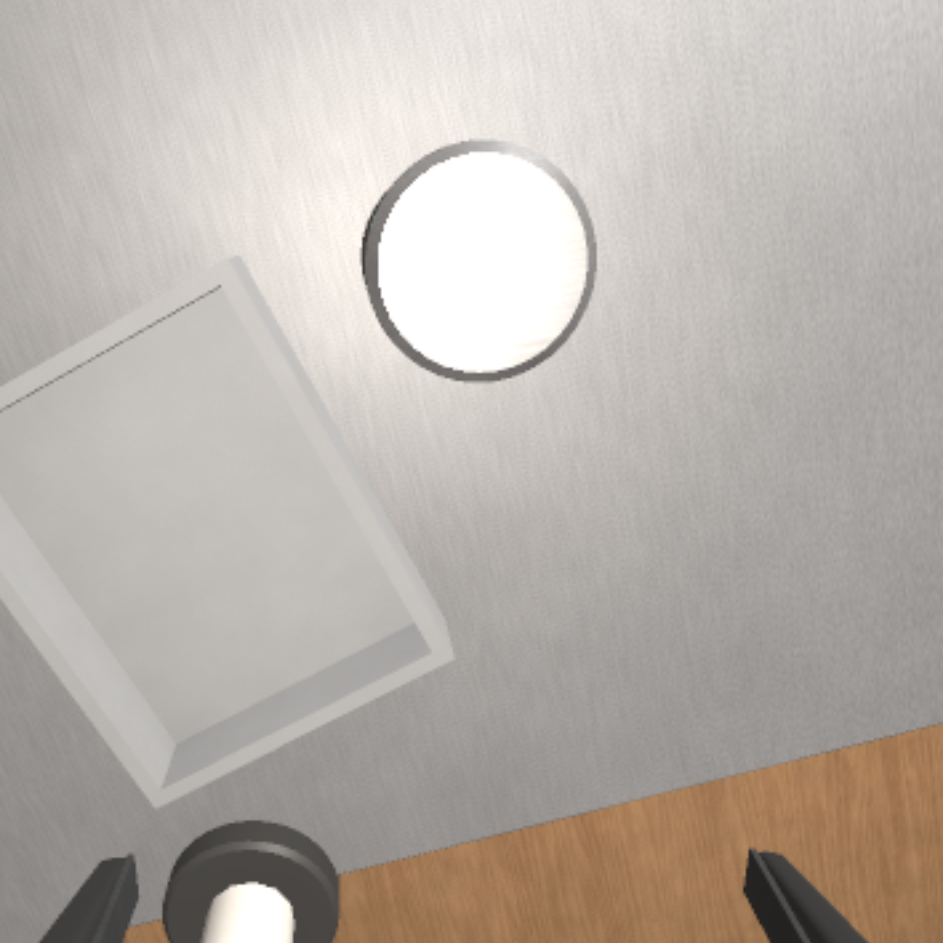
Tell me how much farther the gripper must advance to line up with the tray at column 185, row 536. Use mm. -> Still 314 mm.
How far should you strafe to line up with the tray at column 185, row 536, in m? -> From here, 0.100 m left.
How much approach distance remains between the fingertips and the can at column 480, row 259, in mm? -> About 214 mm.
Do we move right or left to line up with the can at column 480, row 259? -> Confirmed: right.
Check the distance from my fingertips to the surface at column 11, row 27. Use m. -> I estimate 0.380 m.
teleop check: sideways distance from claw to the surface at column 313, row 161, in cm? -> Looks like 3.7 cm left.
